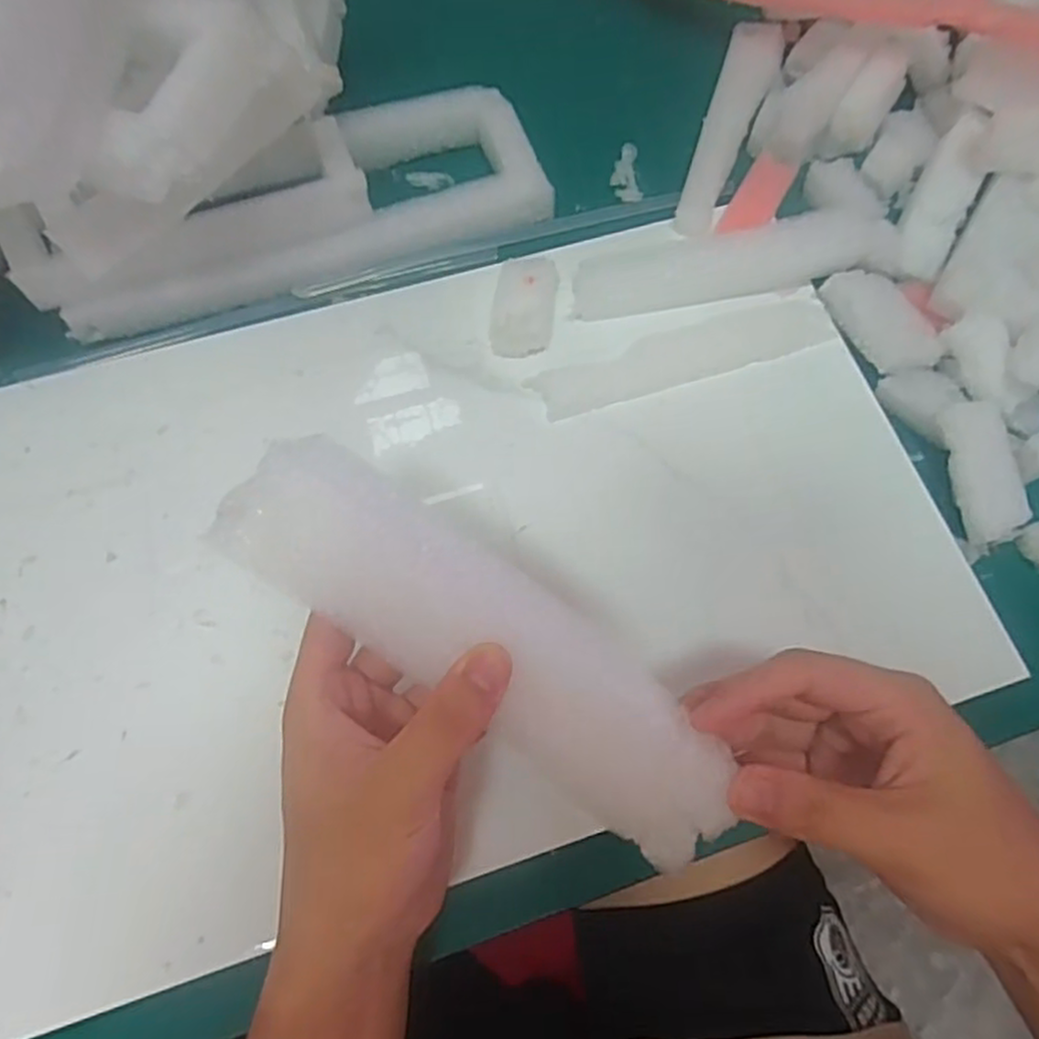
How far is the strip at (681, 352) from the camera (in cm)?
39.8
